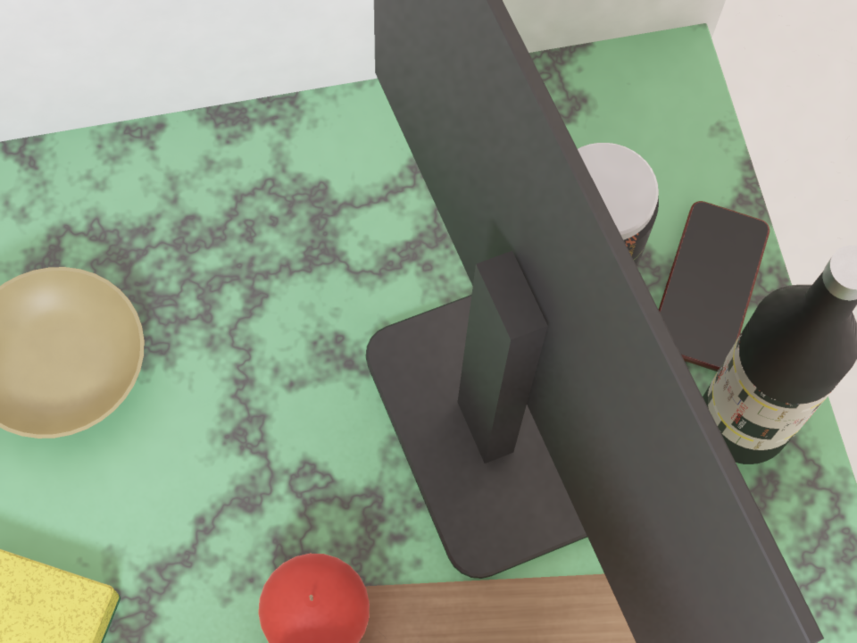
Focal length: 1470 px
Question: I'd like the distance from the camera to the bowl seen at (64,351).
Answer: The camera depth at the bowl seen at (64,351) is 46.7 inches.

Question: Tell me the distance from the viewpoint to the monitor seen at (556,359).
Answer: The distance between the camera and the monitor seen at (556,359) comes out to 36.3 inches.

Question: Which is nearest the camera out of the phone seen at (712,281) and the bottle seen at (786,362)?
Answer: When the phone seen at (712,281) and the bottle seen at (786,362) are compared by distance to the camera, the closer is the bottle.

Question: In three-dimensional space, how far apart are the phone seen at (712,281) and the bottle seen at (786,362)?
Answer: Going straight from the phone seen at (712,281) to the bottle seen at (786,362) covers 9.4 inches.

